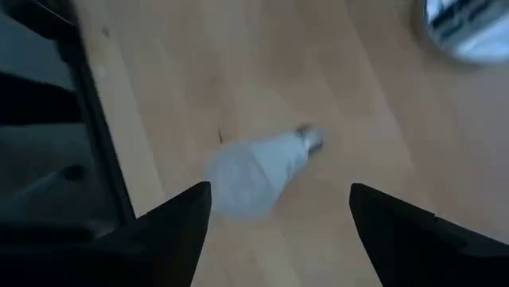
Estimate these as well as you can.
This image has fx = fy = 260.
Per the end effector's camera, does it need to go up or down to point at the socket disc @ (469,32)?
up
